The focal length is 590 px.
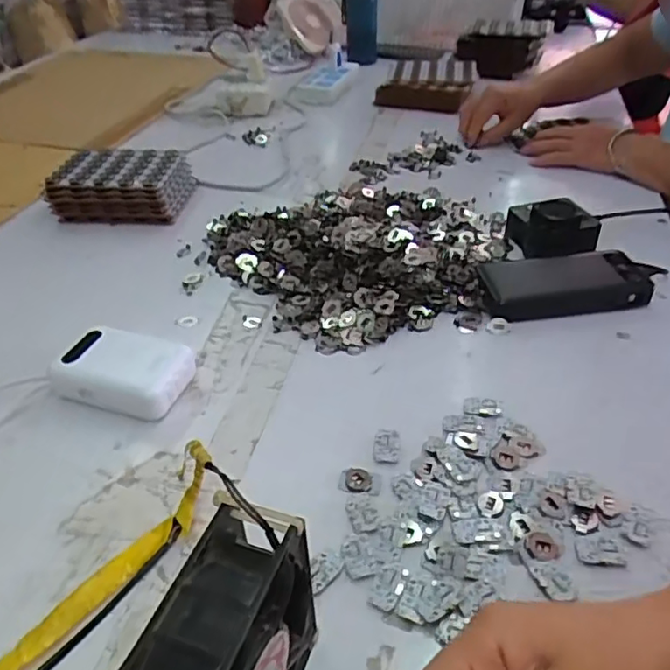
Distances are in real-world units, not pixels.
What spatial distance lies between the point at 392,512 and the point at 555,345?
24.3cm

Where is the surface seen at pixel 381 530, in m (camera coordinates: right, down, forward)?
(0.031, 0.128, 0.388)

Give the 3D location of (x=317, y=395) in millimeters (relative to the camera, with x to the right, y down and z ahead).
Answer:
(-15, 50, 493)

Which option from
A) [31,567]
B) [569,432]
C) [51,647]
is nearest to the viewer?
[51,647]

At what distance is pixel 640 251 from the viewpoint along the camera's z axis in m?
0.724

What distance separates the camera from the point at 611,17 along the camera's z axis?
6.687ft

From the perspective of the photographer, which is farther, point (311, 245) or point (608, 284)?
point (311, 245)

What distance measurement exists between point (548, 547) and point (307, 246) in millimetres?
377

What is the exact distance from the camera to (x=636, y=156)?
0.788 m

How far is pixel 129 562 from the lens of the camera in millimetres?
376

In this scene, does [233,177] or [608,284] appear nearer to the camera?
[608,284]

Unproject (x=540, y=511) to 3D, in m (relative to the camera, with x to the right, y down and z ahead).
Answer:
(0.137, 0.117, 0.394)

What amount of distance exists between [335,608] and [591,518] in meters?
0.177

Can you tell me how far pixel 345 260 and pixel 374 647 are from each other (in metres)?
0.370

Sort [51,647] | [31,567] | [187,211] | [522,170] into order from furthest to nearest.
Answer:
[522,170] → [187,211] → [31,567] → [51,647]

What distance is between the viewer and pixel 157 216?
0.729 m

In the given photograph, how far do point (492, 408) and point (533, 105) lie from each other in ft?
2.167

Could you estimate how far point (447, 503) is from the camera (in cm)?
40.1

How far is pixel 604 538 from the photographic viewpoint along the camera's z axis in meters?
0.381

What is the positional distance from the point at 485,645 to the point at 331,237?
45.4cm

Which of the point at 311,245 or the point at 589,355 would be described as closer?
the point at 589,355

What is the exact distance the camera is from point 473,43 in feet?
3.842

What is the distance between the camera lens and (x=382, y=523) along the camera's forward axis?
39.2 centimetres
